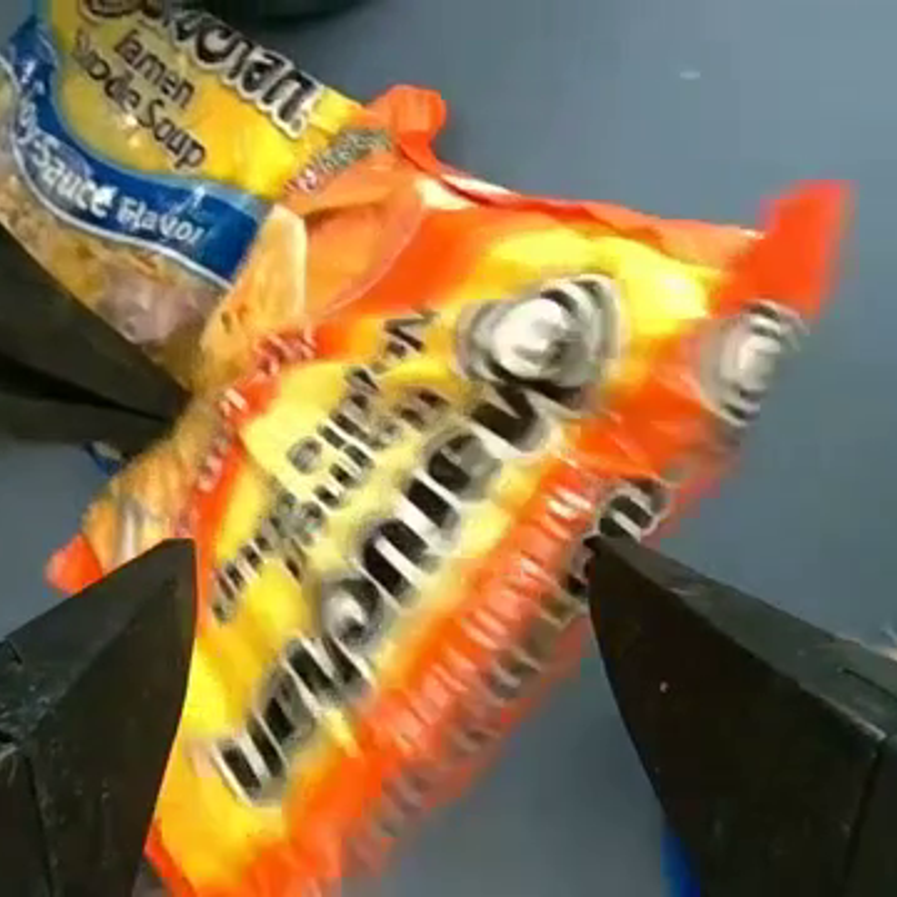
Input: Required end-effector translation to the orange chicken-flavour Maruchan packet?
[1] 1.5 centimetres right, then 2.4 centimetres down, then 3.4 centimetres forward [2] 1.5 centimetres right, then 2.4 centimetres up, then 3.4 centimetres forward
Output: [2] 1.5 centimetres right, then 2.4 centimetres up, then 3.4 centimetres forward
